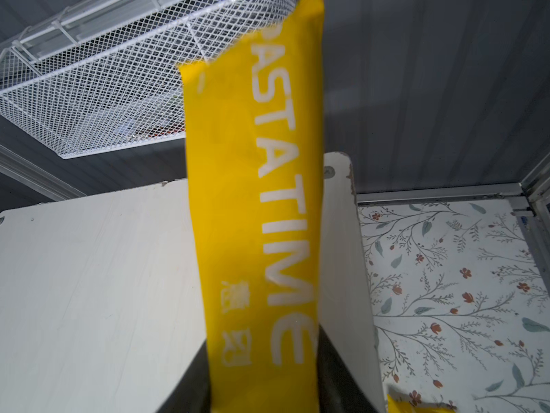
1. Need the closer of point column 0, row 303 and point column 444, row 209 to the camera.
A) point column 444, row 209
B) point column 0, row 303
B
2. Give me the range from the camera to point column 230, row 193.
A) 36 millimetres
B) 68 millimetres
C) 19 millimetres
B
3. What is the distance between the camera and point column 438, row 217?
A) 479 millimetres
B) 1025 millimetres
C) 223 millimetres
A
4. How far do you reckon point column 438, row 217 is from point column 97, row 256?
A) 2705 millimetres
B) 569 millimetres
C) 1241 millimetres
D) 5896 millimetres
B
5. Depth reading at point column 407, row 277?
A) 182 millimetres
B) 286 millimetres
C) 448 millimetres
C
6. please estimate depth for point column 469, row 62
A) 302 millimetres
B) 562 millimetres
A
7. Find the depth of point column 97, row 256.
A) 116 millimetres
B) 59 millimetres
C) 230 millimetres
C
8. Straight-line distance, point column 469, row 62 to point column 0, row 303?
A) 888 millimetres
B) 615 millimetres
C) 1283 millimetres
B
